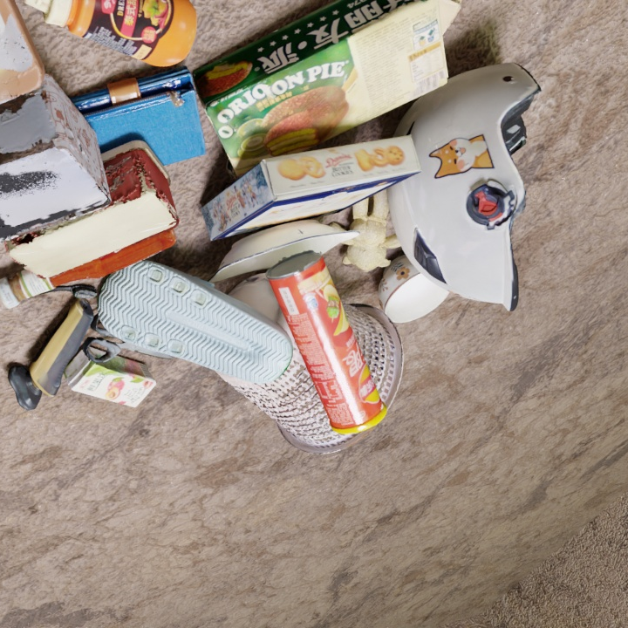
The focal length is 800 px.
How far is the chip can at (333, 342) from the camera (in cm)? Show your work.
Edge pixels: (291, 256), (365, 430)
Real span parallel to the image plane ≈ 22.3 cm
Apparent span = √((365 - 291)² + (430 - 256)²) = 189 px
Depth = focal length · real span / apparent span = 800 · 22.3 / 189 = 94.4 cm
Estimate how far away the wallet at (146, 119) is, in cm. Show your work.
Edge pixels: (72, 100), (191, 75)
Real span parallel to the image plane ≈ 12.3 cm
Apparent span = √((191 - 72)² + (100 - 75)²) = 122 px
Depth = focal length · real span / apparent span = 800 · 12.3 / 122 = 80.7 cm
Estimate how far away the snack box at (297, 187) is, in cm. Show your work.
Edge pixels: (200, 209), (417, 156)
Real span parallel to the image plane ≈ 24.5 cm
Apparent span = √((417 - 200)² + (209 - 156)²) = 223 px
Depth = focal length · real span / apparent span = 800 · 24.5 / 223 = 87.9 cm
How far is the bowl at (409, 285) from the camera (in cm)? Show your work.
Edge pixels: (385, 267), (435, 308)
Real span parallel to the image plane ≈ 9.4 cm
Apparent span = √((435 - 385)² + (308 - 267)²) = 65 px
Depth = focal length · real span / apparent span = 800 · 9.4 / 65 = 115.7 cm
